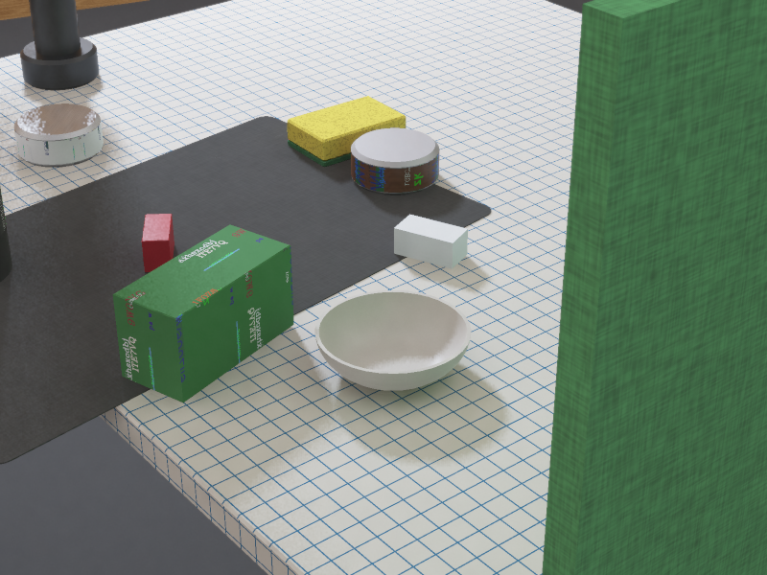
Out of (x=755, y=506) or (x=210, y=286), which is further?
(x=210, y=286)

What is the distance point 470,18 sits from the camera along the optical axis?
1764 millimetres

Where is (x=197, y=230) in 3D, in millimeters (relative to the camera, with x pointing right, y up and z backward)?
(-168, 52, -1283)

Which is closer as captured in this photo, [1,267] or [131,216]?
[1,267]

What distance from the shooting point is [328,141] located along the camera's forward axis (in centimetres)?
138.4

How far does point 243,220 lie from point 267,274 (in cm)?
21.8

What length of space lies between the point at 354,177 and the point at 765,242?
2.488 ft

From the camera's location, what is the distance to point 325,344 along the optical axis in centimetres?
108.2

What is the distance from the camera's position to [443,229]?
4.035 ft

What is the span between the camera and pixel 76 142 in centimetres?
139.0

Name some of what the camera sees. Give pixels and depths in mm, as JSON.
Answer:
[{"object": "box", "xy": [204, 311], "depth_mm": 1038}]

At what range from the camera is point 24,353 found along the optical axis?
1109 millimetres

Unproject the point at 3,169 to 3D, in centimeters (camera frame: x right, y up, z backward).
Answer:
(-37.4, 11.6, -139.7)

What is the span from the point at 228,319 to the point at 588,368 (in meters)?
0.520

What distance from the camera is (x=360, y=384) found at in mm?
1047

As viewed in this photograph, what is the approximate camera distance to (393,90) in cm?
156.6

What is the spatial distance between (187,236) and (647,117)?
2.573 ft

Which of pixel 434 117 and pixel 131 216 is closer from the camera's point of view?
pixel 131 216
